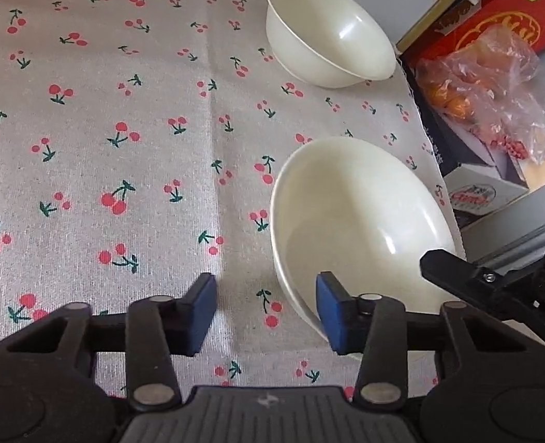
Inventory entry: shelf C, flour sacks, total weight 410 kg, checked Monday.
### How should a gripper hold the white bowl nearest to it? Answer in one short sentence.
Grip it gently by the rim so that it doesn't slip or crack.

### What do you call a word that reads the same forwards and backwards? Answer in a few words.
A palindrome

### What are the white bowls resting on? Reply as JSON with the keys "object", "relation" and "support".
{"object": "white bowls", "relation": "on", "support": "patterned cloth"}

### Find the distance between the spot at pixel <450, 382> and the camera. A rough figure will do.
0.06 meters

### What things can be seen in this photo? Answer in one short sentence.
Two white bowls, a patterned cloth, a clear plastic bag with something orange in it, and black gripper parts are in view.

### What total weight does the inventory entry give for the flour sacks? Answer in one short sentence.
The total weight given is 410 kg.

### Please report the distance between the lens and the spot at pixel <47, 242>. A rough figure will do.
0.14 meters

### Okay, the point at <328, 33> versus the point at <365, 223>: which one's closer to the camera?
The point at <365, 223>

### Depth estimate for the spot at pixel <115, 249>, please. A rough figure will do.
0.16 meters

